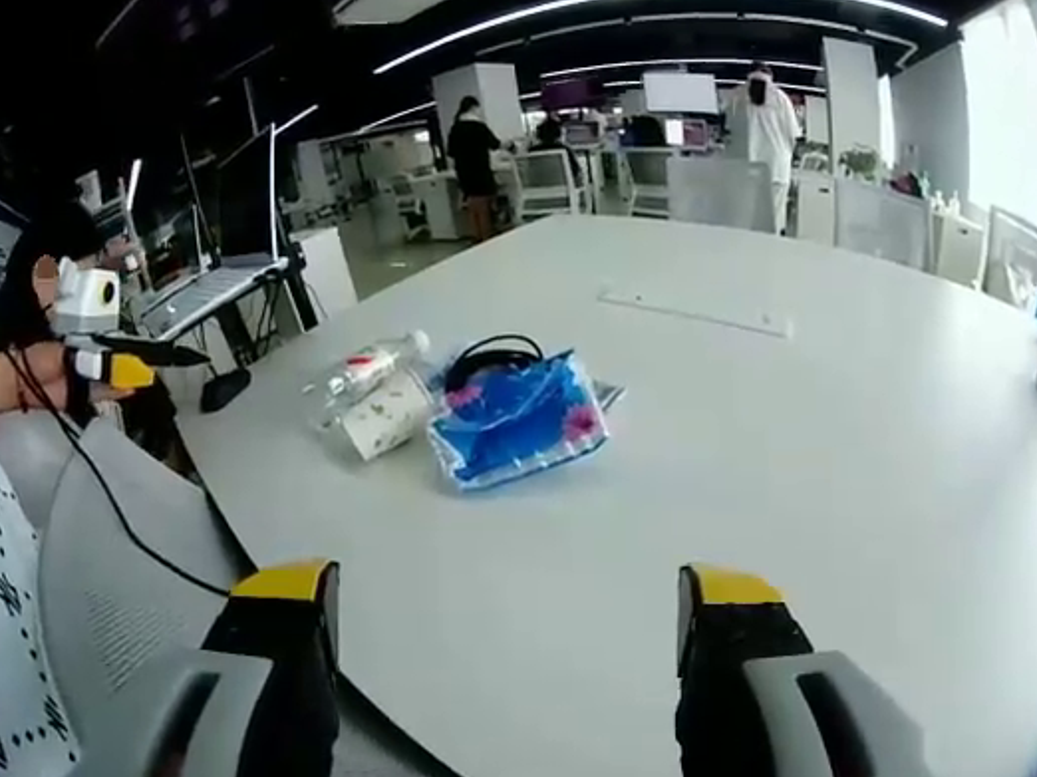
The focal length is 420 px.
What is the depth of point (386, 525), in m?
0.322
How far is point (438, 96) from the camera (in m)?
4.795
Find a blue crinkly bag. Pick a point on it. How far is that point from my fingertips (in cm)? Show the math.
Where the fingertips would meet: at (536, 558), depth ≈ 12.8 cm
Blue crinkly bag: at (511, 424), depth ≈ 34.0 cm
Forward = object depth − fingertip depth = 34.0 − 12.8 = 21.2 cm
Right of the fingertips ≈ -0.3 cm
Down from the fingertips ≈ -2.5 cm
Total distance = √(forward² + right² + down²) = √(21.2² + (-0.3)² + (-2.5)²) = 21.3 cm
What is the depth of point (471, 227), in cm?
383.1
